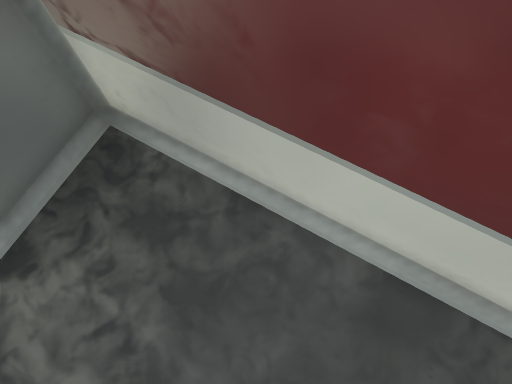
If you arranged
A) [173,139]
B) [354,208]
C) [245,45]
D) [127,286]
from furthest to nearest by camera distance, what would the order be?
[173,139], [127,286], [354,208], [245,45]

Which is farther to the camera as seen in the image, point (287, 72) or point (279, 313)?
point (279, 313)

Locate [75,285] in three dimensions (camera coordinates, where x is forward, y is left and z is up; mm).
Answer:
(376, 172, -89)

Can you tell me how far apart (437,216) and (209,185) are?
0.734ft

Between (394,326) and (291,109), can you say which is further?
(394,326)

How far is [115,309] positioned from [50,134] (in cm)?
18.7

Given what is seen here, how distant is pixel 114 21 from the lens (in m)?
0.274

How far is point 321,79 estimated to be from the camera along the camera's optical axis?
20.9cm

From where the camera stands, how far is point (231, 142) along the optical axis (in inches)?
13.56

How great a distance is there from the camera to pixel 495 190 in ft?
0.690

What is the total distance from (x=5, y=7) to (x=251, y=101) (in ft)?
0.678

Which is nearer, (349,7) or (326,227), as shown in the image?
(349,7)

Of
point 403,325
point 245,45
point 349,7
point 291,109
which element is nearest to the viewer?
point 349,7

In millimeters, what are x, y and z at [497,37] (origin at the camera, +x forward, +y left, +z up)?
(139, -85, 54)

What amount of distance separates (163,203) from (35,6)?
0.200 m

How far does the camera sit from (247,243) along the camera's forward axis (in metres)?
0.383

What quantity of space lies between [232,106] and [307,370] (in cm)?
22.9

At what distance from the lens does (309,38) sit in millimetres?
188

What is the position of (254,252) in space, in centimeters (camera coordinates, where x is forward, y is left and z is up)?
(37.9, 0.1, -5.8)

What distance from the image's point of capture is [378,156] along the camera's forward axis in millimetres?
242

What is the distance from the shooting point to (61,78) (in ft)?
1.241

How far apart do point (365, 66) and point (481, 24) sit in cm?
5.4

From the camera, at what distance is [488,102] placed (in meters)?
0.165
